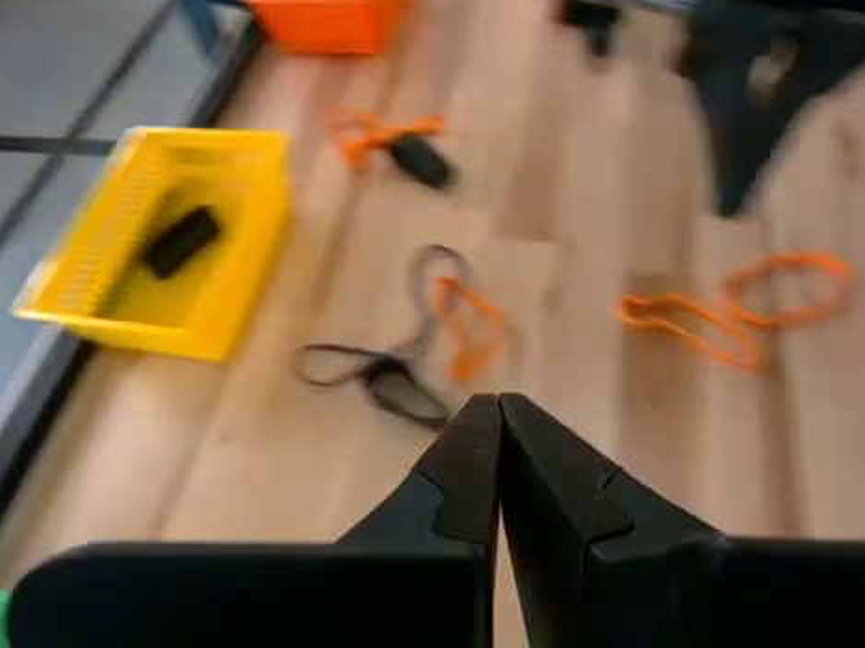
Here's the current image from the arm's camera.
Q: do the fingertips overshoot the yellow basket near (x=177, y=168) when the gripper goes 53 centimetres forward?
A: Yep.
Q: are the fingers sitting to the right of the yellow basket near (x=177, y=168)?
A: Yep.
